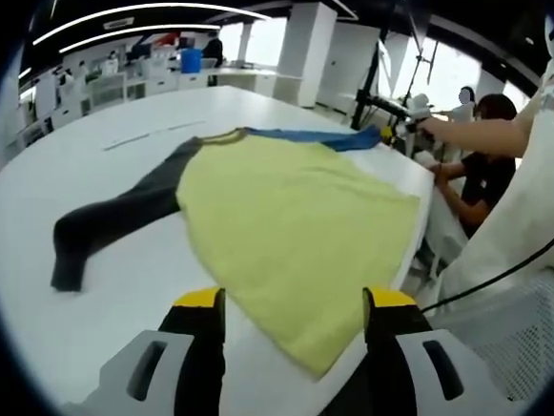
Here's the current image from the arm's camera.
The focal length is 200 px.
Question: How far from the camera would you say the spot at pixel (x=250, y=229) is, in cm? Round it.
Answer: 23

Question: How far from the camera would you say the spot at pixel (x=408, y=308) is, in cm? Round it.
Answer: 8

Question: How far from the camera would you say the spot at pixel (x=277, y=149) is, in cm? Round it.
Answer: 40

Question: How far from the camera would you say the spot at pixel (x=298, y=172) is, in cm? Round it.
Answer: 34

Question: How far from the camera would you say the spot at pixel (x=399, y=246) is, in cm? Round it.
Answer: 24

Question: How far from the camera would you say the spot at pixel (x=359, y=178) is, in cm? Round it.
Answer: 36

